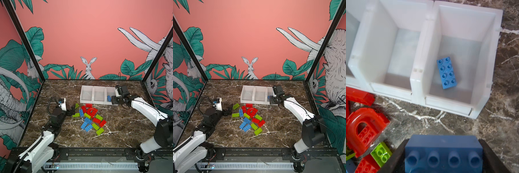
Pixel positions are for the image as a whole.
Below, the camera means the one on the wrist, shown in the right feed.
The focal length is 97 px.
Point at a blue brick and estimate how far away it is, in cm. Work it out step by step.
Location: (446, 73)
Edge pixels: (443, 58), (450, 87)
Span in pixels = sqrt((450 - 443)**2 + (87 - 58)**2) = 30 px
Actual span ~ 6.4 cm
Distance from the camera = focal length * actual span / span in pixels = 97 * 6.4 / 30 = 20.7 cm
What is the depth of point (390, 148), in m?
0.234
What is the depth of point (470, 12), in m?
0.170
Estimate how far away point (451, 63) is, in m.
0.235
